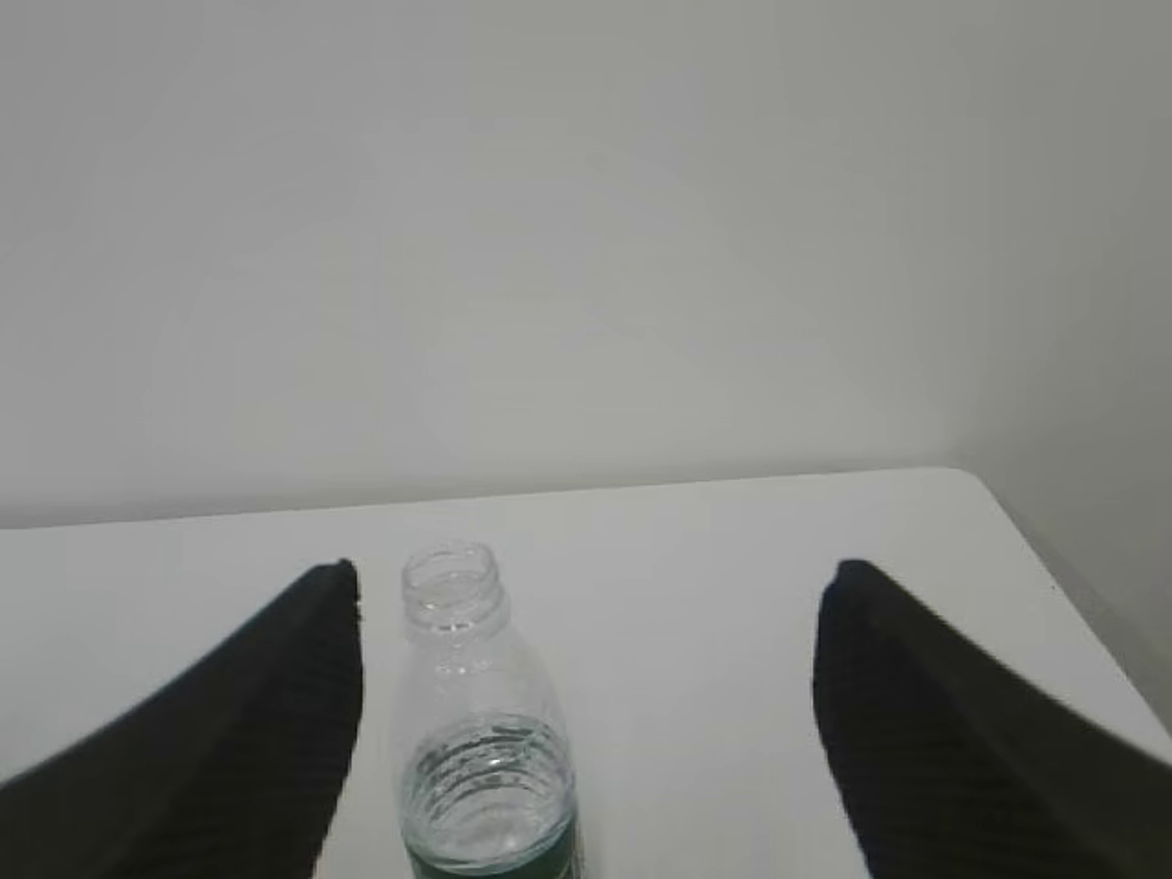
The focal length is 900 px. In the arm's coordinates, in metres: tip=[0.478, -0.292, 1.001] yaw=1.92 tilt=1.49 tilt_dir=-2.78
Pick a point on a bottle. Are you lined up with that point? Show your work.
Bottle: at (478, 737)
Spot straight below the gripper: below the picture
Offset right in the picture ≈ -0.040 m
Offset up in the picture ≈ 0.100 m
Picture right, in the arm's axes = (cos(yaw), sin(yaw)) = (cos(1.92), sin(1.92)) = (-0.342, 0.940)
Picture up, in the arm's axes = (-sin(yaw), cos(yaw)) = (-0.940, -0.342)
Move = offset right × picture right + offset up × picture up = -0.040 × (-0.342, 0.940) + 0.100 × (-0.940, -0.342) = (-0.080, -0.072) m
Goal = tip + move = (0.478, -0.292) + (-0.080, -0.072) = (0.398, -0.364) m
Distance to move = √((-0.080)² + (-0.072)²) = 0.108 m
Lined up (within 0.02 m)? 0.108 ≥ 0.02, so no
